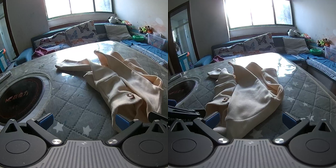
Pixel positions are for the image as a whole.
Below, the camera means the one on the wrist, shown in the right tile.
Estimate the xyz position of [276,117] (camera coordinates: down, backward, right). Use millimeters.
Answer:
(68, -185, 51)

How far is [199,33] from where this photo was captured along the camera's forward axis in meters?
1.572

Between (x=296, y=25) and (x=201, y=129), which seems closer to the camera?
(x=201, y=129)

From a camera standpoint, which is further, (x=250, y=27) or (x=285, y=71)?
(x=250, y=27)

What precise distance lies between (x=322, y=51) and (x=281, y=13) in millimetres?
1677

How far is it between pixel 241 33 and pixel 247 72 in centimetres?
237.7

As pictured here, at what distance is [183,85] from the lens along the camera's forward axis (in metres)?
0.402

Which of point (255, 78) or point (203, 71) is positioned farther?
point (203, 71)

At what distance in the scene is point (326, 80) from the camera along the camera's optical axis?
1.048 meters

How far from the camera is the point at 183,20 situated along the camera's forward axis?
7.791ft

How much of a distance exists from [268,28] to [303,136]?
276.9cm

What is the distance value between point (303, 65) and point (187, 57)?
337.8 cm

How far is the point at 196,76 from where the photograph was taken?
45.6cm

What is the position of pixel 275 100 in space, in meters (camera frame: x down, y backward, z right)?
(0.034, -0.192, 0.048)

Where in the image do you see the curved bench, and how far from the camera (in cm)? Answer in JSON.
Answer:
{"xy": [319, 103], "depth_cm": 19.3}

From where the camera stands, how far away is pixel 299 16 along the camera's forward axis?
1.933 metres

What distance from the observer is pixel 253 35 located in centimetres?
207.8

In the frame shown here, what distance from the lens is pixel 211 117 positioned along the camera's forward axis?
9.7 centimetres
